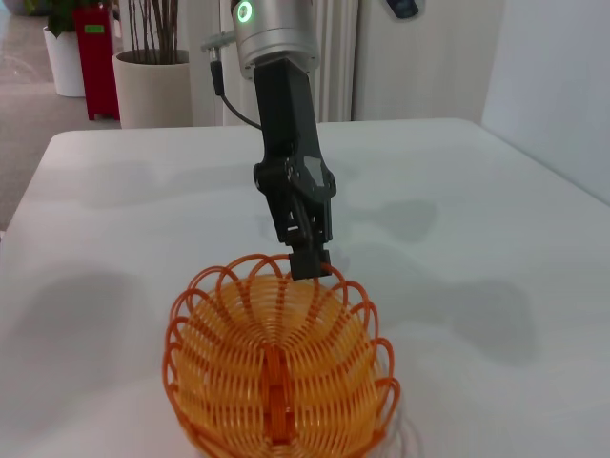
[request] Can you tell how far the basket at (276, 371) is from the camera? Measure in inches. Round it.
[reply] 14 inches
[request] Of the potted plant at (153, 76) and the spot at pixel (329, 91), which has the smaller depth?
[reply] the spot at pixel (329, 91)
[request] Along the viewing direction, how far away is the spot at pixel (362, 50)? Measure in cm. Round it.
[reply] 155 centimeters
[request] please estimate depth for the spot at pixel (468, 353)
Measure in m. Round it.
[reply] 0.38 meters
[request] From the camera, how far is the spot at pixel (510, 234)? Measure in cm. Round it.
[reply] 54 centimeters
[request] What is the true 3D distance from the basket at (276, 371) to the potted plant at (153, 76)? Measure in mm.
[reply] 2216 millimeters
